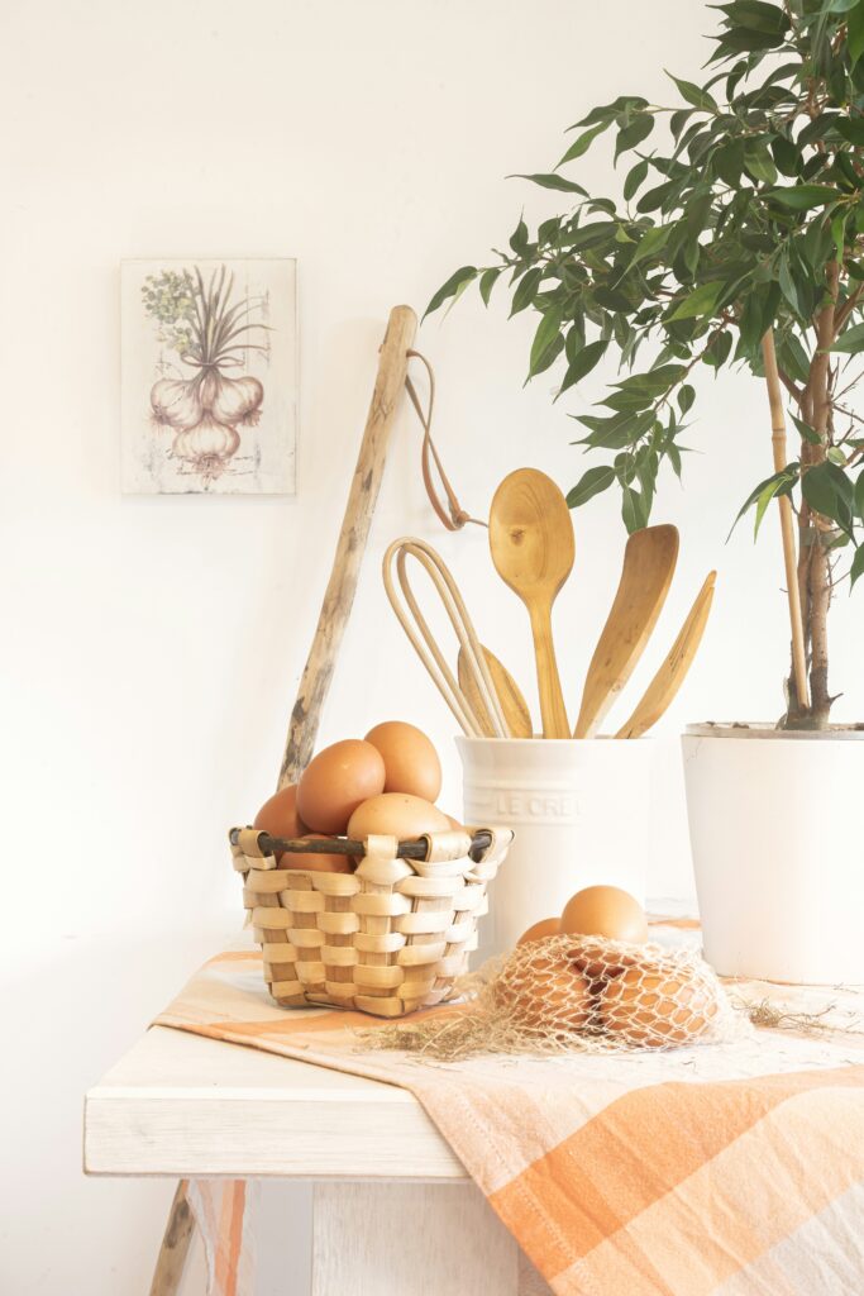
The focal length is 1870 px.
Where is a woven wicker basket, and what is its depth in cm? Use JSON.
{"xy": [370, 916], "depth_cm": 99.2}
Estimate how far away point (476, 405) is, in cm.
149.5
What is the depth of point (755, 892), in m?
1.112
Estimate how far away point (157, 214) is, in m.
1.506
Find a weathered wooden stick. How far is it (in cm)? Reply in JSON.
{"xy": [348, 543], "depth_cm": 145.1}
